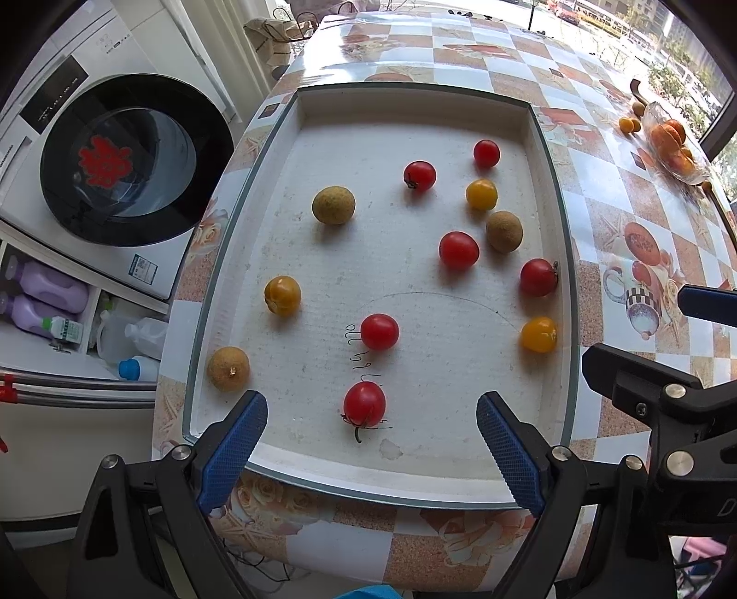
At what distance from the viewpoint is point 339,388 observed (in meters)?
0.158

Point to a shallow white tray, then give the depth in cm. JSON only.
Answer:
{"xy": [414, 484], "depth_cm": 13.9}

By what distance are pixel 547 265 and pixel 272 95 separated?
339 millimetres

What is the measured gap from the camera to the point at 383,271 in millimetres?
172

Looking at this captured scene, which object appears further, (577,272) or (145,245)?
(145,245)

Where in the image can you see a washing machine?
(115, 156)

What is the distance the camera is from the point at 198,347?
0.144m

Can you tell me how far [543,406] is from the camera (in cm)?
13.9

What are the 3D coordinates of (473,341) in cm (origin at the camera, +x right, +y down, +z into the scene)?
(5.9, 1.5, 15.6)

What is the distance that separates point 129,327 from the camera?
0.582 m

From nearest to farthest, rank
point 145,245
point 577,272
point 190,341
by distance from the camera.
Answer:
1. point 577,272
2. point 190,341
3. point 145,245

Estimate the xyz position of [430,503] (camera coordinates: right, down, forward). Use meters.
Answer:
(0.028, 0.090, 0.112)

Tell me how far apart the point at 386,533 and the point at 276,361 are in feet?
0.415

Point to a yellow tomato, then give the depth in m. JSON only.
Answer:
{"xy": [538, 334], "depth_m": 0.138}

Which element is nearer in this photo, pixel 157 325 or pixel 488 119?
pixel 488 119

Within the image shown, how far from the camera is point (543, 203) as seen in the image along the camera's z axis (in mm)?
167

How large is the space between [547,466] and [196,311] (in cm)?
22.7

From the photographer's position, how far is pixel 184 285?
0.195 meters

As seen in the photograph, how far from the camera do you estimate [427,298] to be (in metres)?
0.165

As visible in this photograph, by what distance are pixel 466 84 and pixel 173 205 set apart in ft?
2.219
